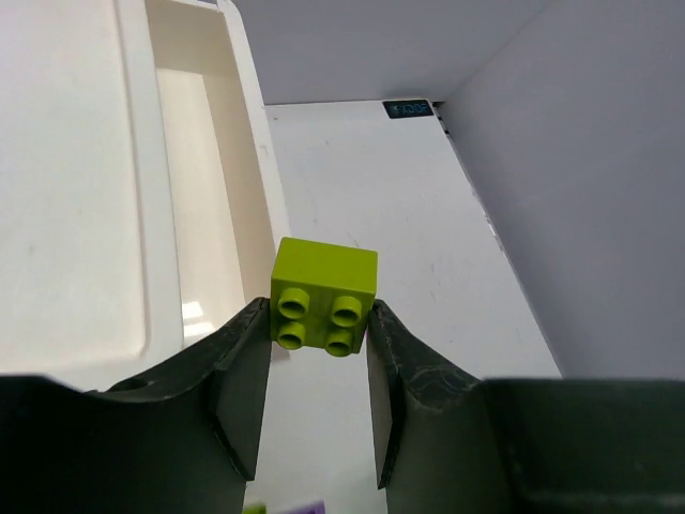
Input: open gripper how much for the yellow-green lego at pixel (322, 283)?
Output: 31 mm.
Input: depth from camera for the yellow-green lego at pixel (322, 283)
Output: 125 mm.
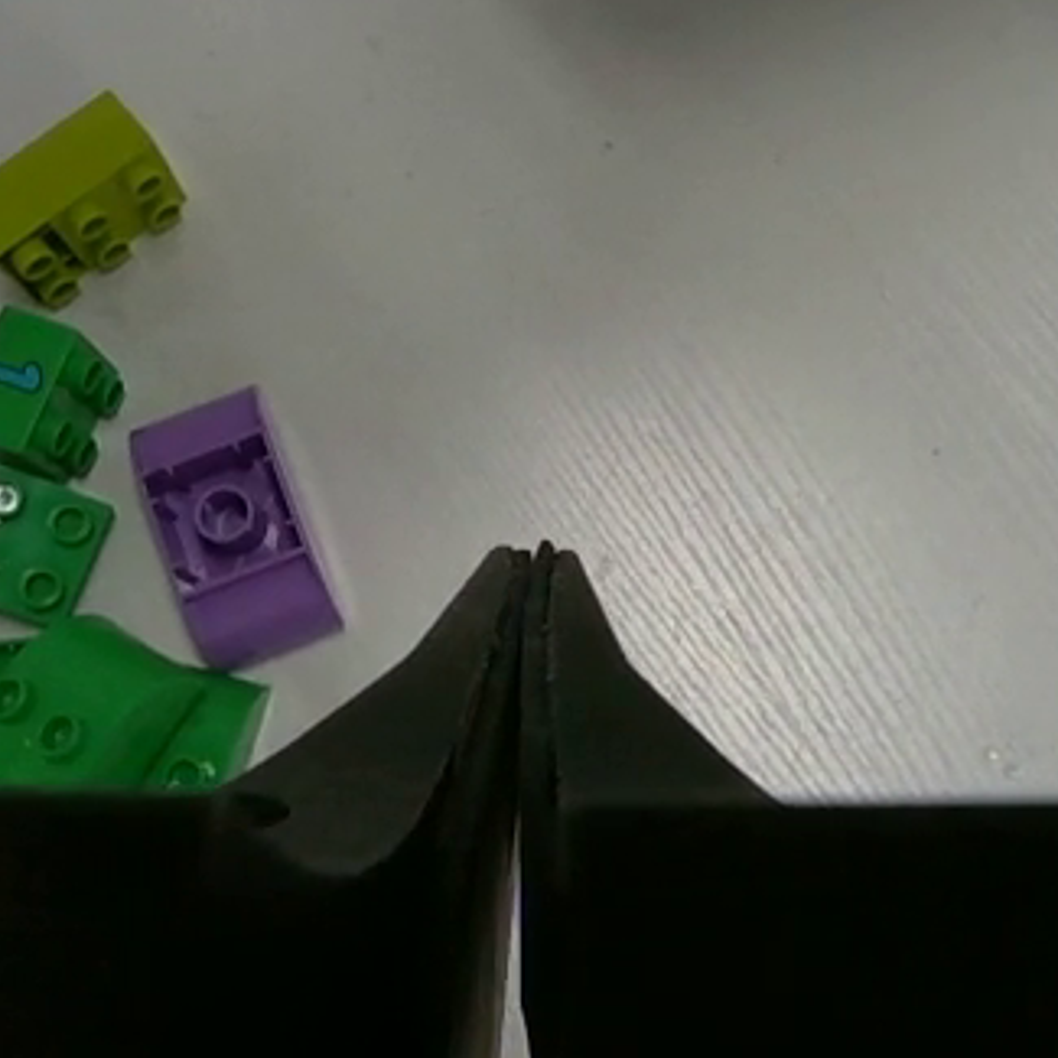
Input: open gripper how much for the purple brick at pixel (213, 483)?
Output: 31 mm.
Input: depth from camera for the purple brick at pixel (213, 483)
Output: 299 mm.
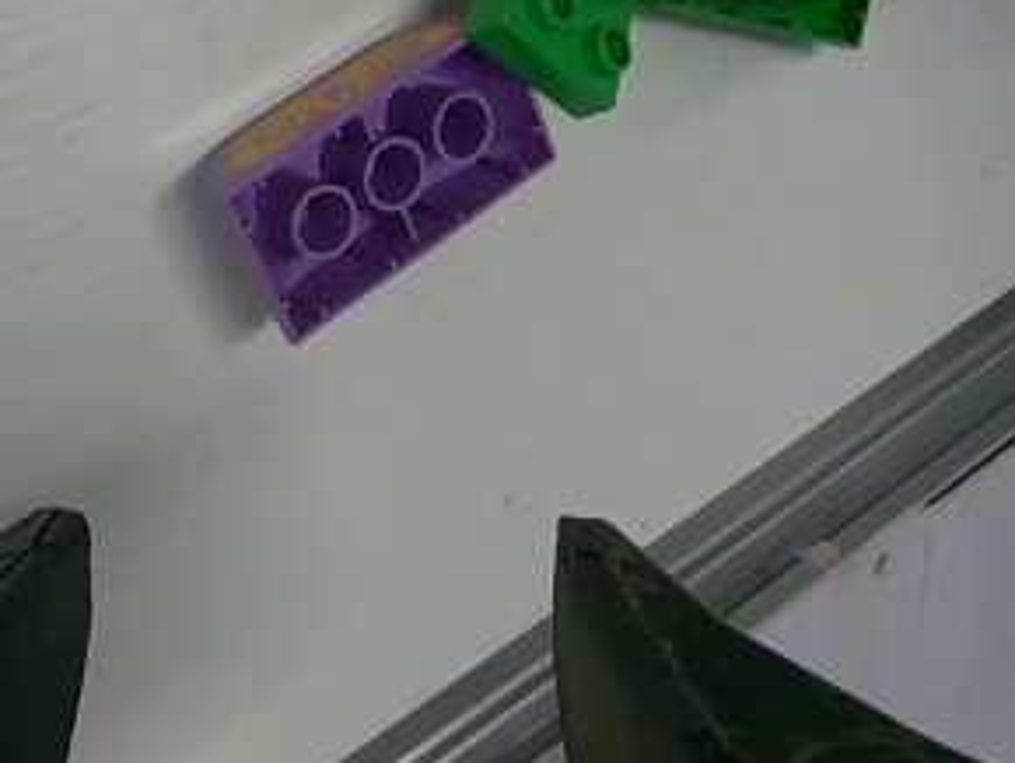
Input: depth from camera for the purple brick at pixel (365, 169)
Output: 239 mm.
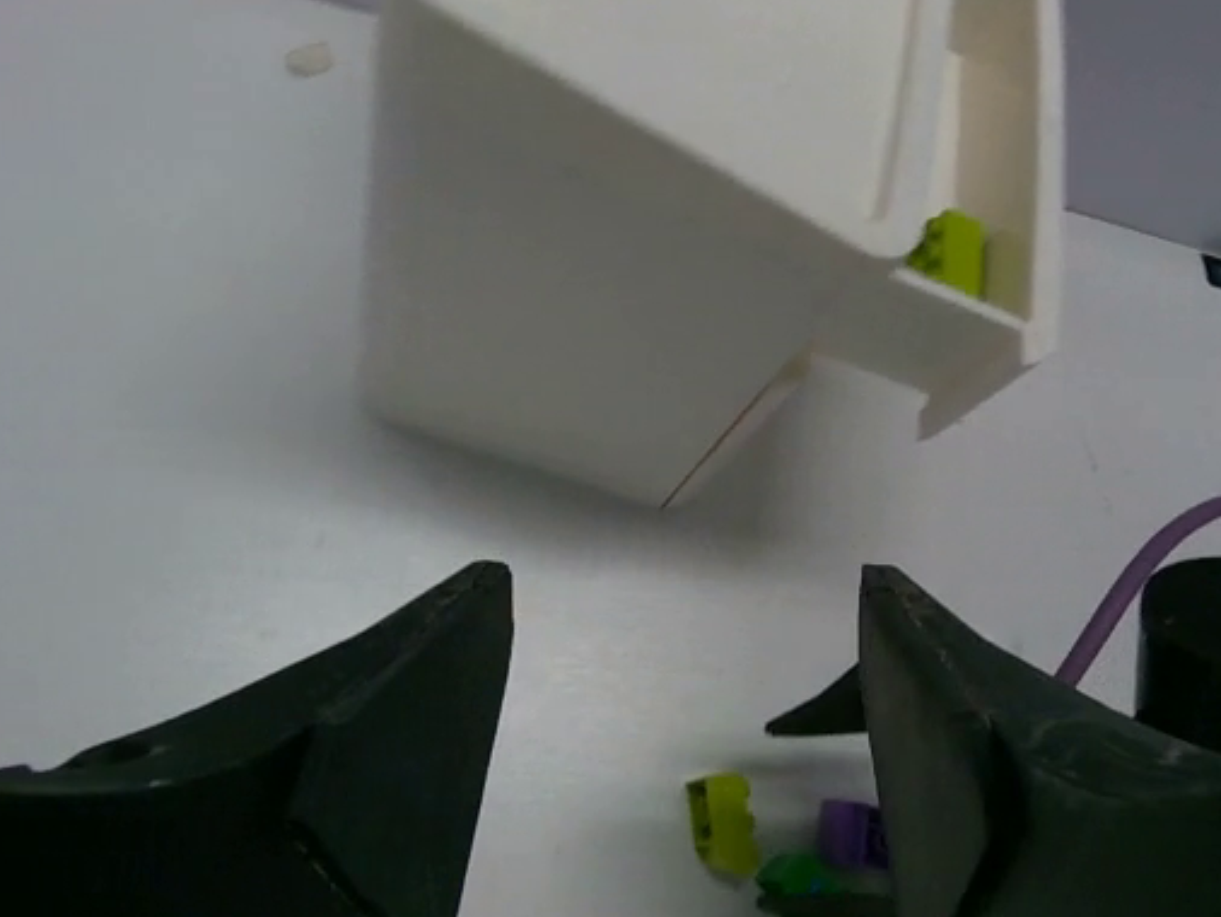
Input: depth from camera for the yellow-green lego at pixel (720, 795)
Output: 457 mm.
